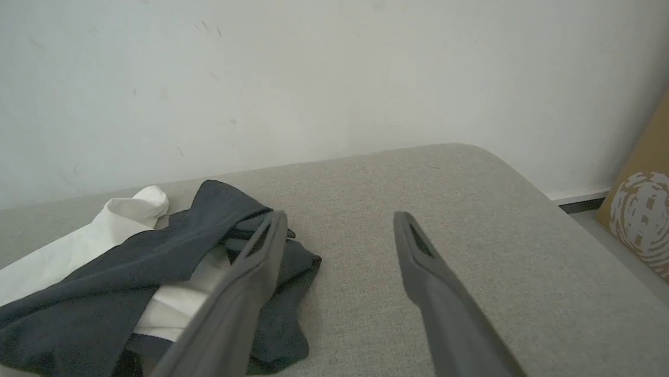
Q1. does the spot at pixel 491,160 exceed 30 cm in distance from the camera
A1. Yes.

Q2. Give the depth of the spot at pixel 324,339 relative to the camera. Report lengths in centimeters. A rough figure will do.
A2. 22 cm.

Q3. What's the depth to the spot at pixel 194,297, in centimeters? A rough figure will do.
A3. 23 cm.

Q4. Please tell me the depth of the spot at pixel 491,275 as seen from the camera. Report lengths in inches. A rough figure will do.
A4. 10 in.

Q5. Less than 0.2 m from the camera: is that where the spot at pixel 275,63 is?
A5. No.

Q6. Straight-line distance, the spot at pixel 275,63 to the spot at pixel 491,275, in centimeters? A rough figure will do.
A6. 45 cm.

